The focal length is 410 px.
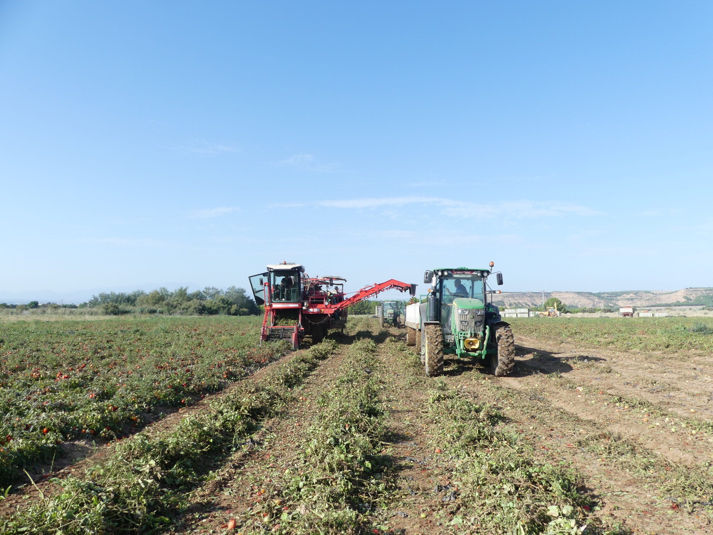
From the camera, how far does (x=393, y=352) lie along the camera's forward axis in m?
17.3

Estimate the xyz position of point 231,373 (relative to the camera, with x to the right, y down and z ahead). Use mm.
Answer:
(-3690, 3124, 12055)

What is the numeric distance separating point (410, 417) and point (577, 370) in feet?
25.2

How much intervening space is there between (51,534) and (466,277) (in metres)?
11.4

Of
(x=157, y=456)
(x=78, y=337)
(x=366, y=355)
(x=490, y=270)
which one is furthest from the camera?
(x=78, y=337)

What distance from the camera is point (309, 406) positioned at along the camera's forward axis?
334 inches

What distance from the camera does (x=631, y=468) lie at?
512 cm

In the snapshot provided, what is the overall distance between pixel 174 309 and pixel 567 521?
6101 centimetres

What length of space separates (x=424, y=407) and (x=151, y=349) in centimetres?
1264

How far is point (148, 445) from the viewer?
17.1ft

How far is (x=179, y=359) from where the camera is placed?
13.6 meters

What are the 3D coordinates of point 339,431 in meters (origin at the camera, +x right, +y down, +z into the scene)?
(-0.25, 2.37, 5.93)

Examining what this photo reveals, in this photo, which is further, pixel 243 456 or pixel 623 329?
pixel 623 329

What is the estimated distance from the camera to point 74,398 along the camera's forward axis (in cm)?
794

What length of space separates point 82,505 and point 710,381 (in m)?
13.8

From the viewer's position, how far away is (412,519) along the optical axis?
4.08 meters

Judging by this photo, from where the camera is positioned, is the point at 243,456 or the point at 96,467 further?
the point at 243,456

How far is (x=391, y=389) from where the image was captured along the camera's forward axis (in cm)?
996

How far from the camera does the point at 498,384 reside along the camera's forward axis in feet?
35.0

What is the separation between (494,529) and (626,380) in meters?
9.45

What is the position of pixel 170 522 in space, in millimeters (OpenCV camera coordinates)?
(-1836, 2516, 4039)

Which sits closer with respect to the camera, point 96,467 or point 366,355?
point 96,467

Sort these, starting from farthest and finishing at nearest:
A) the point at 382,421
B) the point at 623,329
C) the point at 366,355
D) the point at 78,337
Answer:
the point at 623,329 → the point at 78,337 → the point at 366,355 → the point at 382,421
